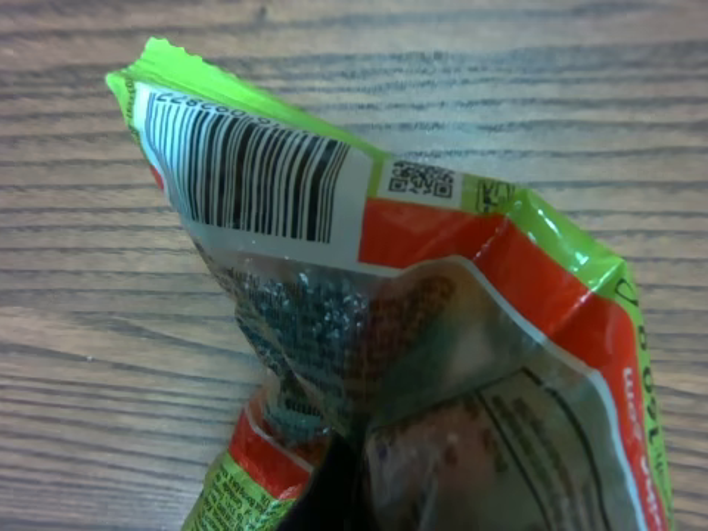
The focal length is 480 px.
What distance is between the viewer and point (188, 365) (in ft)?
0.540

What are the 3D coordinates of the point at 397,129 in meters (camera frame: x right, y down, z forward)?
(0.014, -0.044, 0.153)

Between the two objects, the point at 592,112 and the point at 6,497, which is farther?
the point at 6,497

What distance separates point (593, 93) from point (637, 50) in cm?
2.0

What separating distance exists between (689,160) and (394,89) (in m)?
0.101

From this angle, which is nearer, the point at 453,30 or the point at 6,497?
the point at 453,30

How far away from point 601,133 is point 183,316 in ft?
0.494

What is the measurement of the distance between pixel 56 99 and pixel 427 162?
0.119 meters

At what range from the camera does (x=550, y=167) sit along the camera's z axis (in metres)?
0.153

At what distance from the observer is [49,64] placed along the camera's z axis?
0.509ft

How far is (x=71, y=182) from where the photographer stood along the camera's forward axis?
0.522 ft

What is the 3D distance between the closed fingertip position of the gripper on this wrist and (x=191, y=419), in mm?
96

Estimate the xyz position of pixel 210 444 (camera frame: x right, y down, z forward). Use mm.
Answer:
(-49, 61, 168)

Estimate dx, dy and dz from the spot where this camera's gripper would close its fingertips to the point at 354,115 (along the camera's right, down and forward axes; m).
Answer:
(-0.006, -0.082, 0.059)

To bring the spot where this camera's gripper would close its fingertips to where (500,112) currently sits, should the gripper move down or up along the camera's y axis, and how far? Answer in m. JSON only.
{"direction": "up", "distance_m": 0.084}

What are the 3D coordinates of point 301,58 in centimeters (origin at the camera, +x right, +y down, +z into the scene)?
(-1.6, -6.5, 15.2)

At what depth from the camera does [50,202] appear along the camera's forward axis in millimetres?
160

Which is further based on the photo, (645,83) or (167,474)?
(167,474)

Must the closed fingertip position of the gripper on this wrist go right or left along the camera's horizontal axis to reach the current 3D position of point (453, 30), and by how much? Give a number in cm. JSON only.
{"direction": "right", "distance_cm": 2.5}

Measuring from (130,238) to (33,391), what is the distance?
0.205 ft

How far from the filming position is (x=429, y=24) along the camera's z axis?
14.9 cm

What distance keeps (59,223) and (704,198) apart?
0.213 meters

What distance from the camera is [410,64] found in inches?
5.94

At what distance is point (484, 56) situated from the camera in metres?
0.150

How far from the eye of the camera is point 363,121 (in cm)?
15.3
